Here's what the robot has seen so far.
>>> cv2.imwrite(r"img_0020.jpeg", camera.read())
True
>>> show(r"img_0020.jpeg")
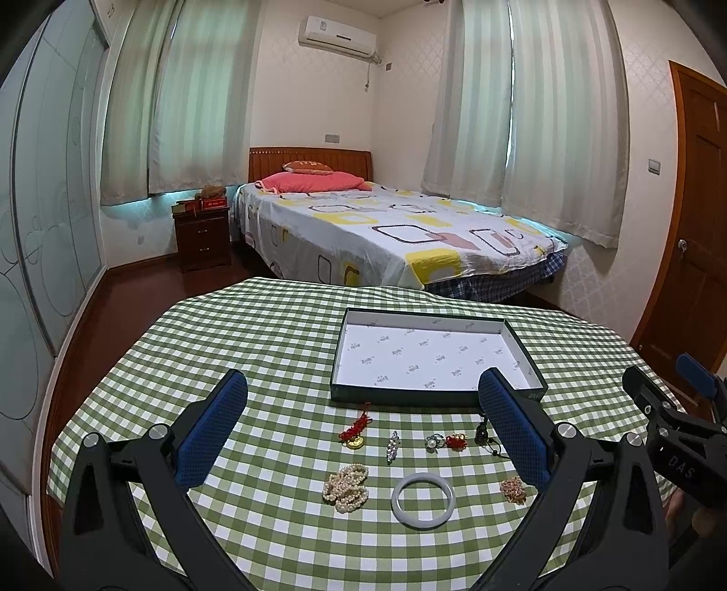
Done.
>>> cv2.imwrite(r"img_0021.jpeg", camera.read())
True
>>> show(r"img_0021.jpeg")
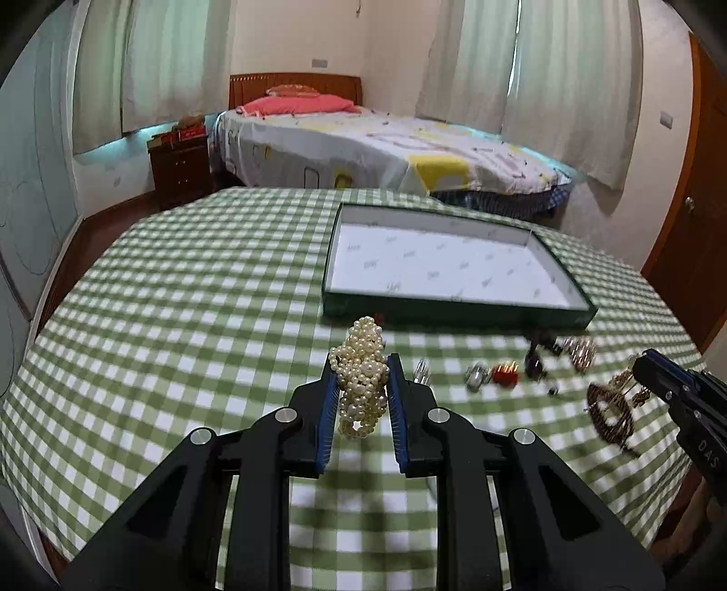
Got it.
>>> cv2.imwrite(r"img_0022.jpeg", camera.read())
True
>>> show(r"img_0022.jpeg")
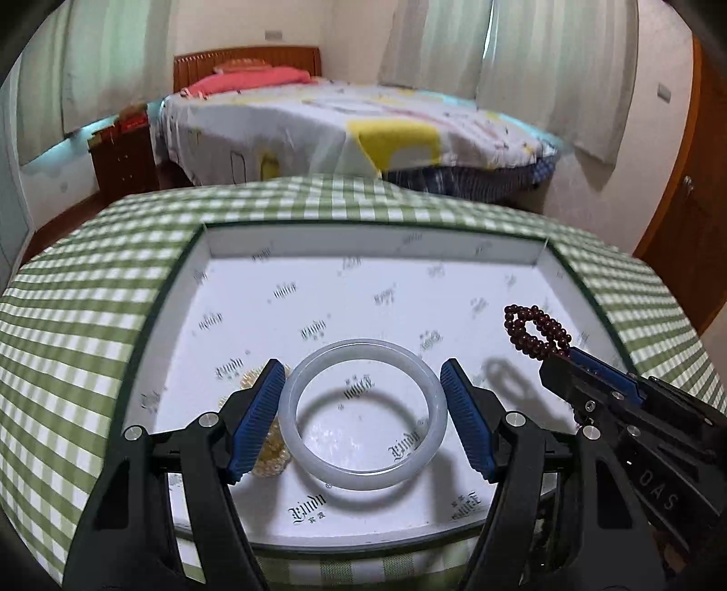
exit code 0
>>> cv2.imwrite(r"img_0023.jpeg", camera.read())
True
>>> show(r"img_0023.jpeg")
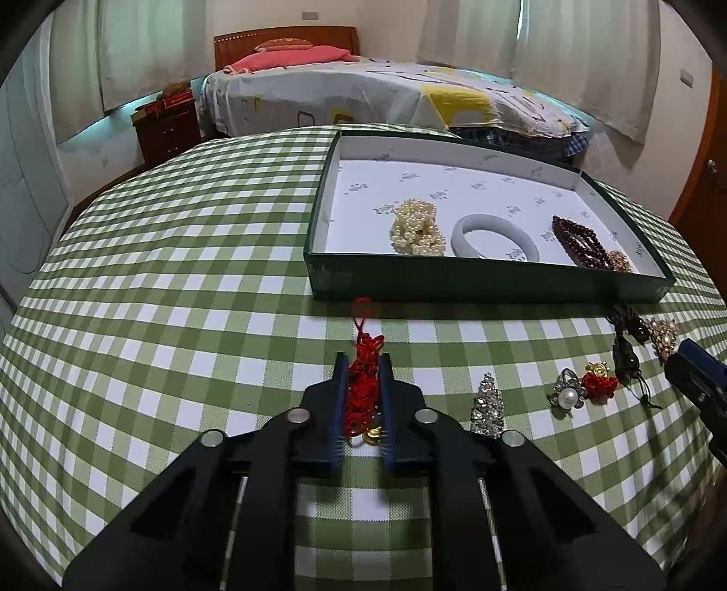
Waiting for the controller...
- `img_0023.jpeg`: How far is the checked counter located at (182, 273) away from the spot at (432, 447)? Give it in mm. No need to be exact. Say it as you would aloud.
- One hundred eighty-five millimetres.
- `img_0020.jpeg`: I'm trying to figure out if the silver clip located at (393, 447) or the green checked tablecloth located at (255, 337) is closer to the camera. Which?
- The silver clip.
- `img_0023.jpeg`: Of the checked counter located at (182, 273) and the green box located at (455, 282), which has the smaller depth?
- The green box.
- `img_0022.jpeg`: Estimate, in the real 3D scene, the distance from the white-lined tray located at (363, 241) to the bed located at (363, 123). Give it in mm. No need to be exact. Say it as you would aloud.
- Two hundred seventy-one millimetres.
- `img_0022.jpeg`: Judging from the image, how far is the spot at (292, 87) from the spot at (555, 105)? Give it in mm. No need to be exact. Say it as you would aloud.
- One thousand four hundred forty-nine millimetres.
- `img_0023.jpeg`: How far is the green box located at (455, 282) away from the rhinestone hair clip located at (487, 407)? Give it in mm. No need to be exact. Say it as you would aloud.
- Sixty-five millimetres.
